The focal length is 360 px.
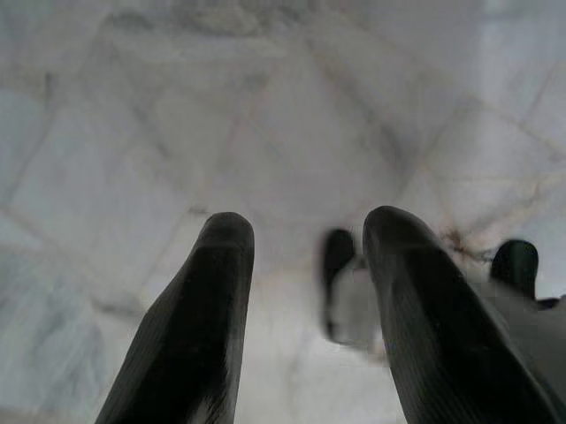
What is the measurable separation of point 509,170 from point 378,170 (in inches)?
8.88

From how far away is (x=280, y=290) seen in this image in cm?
64.6

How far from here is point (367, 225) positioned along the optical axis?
10.2 centimetres

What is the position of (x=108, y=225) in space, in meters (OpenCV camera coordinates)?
(-0.332, 0.026, 0.668)

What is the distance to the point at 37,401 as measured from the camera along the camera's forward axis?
69.1 cm

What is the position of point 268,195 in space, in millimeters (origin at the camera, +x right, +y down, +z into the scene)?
(-30, -29, 642)

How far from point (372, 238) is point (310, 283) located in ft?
1.840

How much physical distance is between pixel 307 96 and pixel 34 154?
1.753ft

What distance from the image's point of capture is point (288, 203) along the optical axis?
64.0 centimetres

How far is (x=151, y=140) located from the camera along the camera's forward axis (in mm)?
656

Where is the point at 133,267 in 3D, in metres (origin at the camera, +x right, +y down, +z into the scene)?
(-0.283, 0.104, 0.666)

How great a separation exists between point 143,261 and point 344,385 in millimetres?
433

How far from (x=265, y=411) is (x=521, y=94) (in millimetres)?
725

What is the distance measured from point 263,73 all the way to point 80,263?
1.620 feet

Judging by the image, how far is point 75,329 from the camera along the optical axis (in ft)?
2.229

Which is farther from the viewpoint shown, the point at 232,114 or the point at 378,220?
the point at 232,114

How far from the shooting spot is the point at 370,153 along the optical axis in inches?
24.67

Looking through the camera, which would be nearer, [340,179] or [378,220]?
[378,220]

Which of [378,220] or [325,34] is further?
[325,34]

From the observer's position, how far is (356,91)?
0.625 m

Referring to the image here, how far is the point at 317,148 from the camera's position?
24.90 inches
